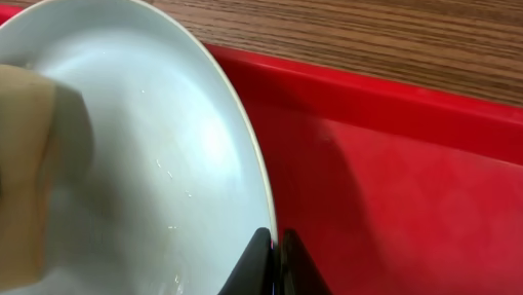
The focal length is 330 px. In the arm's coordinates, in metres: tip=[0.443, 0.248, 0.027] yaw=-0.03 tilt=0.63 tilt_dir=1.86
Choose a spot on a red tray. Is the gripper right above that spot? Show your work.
Red tray: pixel (439, 189)
Going straight down, the gripper lands at: (294, 227)
Offset right in the image ≈ 0.052 m
Offset up in the image ≈ 0.016 m
Image right, in the arm's axes = (cos(yaw), sin(yaw)) = (cos(-0.03), sin(-0.03)) = (1.000, -0.030)
Image up, in the arm's axes = (-sin(yaw), cos(yaw)) = (0.030, 1.000)
Move = offset right × image right + offset up × image up = 0.052 × (1.000, -0.030) + 0.016 × (0.030, 1.000) = (0.052, 0.014) m
Target = tip + move = (0.443, 0.248) + (0.052, 0.014) = (0.495, 0.262) m
Distance to move = √(0.052² + 0.014²) = 0.054 m
Lined up (within 0.02 m)? 0.054 ≥ 0.02, so no
